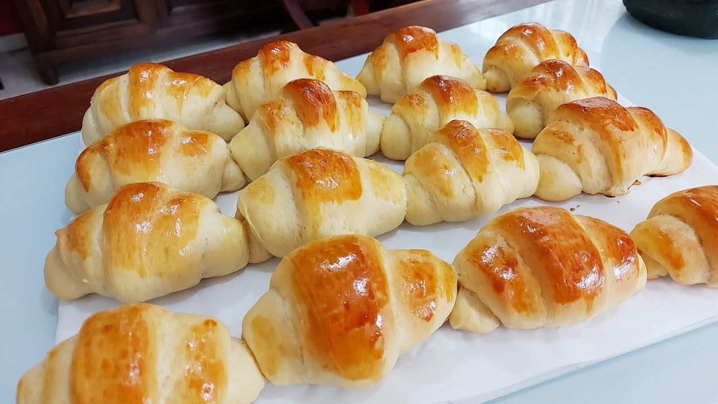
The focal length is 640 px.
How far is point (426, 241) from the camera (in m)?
0.37
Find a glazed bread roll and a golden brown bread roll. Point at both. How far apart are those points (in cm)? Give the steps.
Glazed bread roll: pixel (146, 245), depth ≈ 31.8 cm
Golden brown bread roll: pixel (144, 362), depth ≈ 26.3 cm
Gap across the image ≈ 4.8 cm
Depth gap = 31.8 − 26.3 = 5.5 cm
Distance = √(gap across the image² + depth gap²) = √(4.8² + 5.5²) = 7.3 cm
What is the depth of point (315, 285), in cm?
27.8
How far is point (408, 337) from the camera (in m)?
0.29
